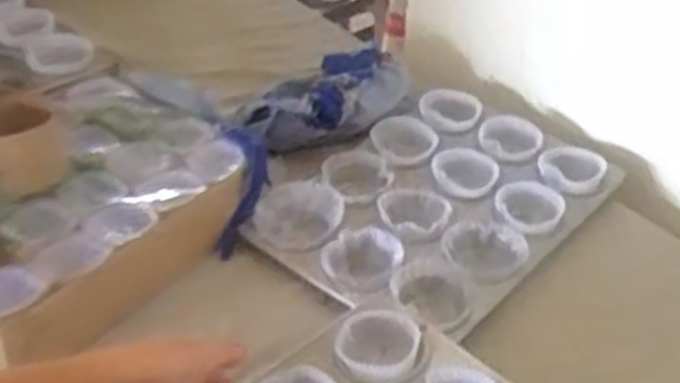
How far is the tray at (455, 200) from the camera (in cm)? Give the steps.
Endpoints: (243, 238), (620, 181)
Actual size ~ 36.4 cm
Size in the image = sqrt((620 - 243)**2 + (238 - 181)**2) = 381 px
Focal length ~ 930 px
Distance = focal length * actual size / size in the image = 930 * 36.4 / 381 = 88.9 cm
